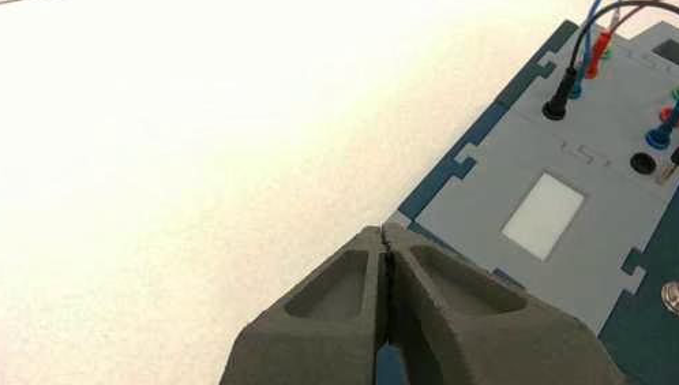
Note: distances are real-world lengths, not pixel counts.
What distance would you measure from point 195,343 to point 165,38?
9.94 inches

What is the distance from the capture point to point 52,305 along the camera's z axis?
354 mm

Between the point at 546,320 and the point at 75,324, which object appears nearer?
the point at 546,320

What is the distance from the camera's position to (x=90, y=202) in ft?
1.28

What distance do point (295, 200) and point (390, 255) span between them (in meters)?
0.28

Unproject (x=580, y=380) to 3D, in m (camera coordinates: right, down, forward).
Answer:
(0.029, 0.023, 0.073)

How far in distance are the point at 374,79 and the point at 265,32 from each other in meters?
0.10

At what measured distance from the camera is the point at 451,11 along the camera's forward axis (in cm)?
51.4

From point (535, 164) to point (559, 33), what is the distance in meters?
0.11

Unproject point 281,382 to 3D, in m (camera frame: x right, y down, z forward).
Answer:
(-0.007, 0.023, 0.074)

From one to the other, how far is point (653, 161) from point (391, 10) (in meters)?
0.27

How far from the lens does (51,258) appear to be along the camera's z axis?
1.209 ft

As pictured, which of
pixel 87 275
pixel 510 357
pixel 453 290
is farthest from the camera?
pixel 87 275

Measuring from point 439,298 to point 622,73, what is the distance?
0.33 m

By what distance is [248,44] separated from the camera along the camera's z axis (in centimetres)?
47.5

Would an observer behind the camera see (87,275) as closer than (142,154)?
Yes

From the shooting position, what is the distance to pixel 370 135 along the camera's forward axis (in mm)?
436

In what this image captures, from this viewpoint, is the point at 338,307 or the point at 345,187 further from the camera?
the point at 345,187

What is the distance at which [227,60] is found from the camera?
466 mm

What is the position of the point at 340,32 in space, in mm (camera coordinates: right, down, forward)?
(0, -136, 490)

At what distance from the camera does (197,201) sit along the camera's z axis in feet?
1.30

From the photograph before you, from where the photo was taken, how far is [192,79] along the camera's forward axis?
452mm

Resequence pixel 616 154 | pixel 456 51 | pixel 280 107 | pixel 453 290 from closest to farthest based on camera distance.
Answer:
pixel 453 290, pixel 616 154, pixel 280 107, pixel 456 51
